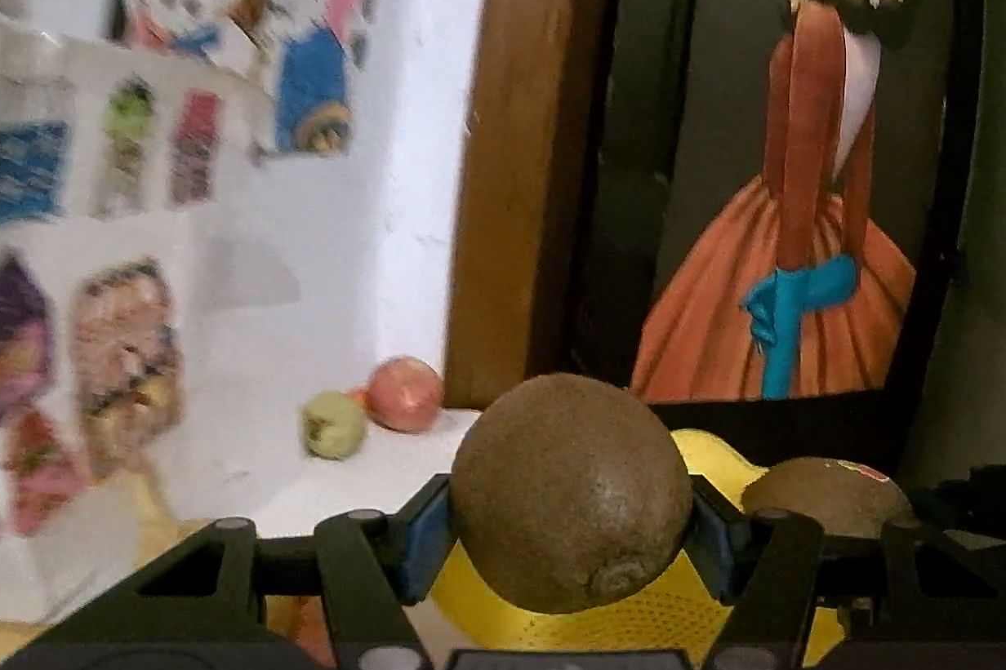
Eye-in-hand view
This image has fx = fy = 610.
The side of the image the plain kiwi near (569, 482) must move toward to reach the green fruit near (333, 420) is the left.
The depth of the plain kiwi relative to the green fruit near (333, 420), from the camera's perspective: closer.
The plain kiwi near (569, 482) reaches the orange dress near (787, 217) after moving, by the camera's directions, 32.6 centimeters to the right, 20.8 centimeters up and 72.5 centimeters forward.
